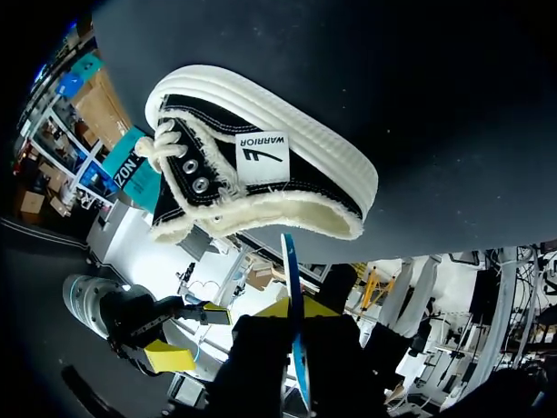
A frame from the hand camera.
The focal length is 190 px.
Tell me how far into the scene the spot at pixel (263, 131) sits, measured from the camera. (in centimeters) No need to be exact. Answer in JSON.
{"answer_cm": 12}
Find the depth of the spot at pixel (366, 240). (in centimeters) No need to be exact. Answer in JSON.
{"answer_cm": 25}
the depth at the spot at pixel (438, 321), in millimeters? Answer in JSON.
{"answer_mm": 2594}
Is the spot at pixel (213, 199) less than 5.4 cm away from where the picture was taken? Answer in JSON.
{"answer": false}
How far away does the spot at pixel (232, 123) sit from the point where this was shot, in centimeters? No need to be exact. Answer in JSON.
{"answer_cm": 12}
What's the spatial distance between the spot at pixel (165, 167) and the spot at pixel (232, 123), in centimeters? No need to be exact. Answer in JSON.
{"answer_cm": 6}
